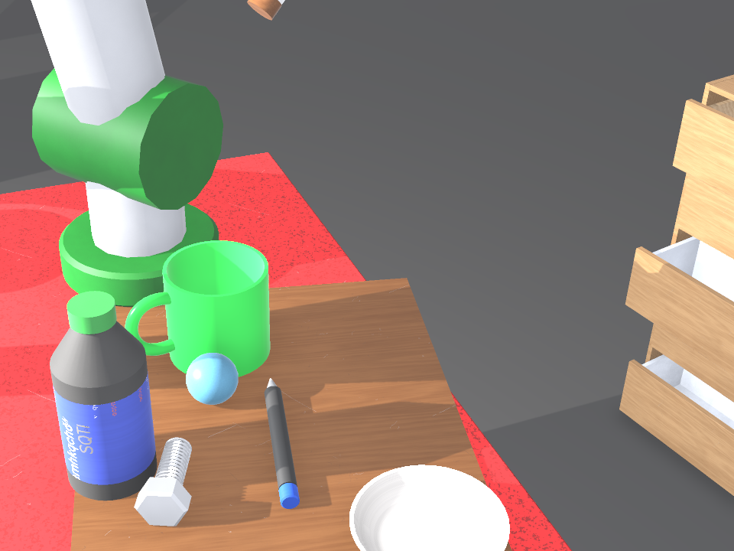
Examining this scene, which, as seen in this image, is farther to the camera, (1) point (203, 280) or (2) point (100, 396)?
(1) point (203, 280)

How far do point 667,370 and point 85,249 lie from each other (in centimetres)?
135.0

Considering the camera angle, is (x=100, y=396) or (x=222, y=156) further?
(x=222, y=156)

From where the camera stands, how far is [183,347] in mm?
838

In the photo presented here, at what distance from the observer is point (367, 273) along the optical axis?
2.37m

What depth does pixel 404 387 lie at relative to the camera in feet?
2.77

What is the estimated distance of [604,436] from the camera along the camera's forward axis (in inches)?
76.15

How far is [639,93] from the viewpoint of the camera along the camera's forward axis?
327.7 cm

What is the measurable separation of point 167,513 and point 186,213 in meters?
0.37

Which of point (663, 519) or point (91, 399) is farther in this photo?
point (663, 519)

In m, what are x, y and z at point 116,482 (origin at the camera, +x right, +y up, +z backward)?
(-0.171, -0.141, -0.724)

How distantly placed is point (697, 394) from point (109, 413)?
61.25 inches

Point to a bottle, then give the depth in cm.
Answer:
[103, 402], 68.5 cm

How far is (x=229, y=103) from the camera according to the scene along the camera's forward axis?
10.232ft

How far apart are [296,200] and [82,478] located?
453 mm

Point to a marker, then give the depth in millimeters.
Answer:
[281, 447], 762 millimeters

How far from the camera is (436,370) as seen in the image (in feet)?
2.84

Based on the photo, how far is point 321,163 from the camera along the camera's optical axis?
2815mm

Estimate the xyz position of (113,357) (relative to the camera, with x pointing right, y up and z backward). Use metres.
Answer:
(-0.163, -0.052, -0.682)
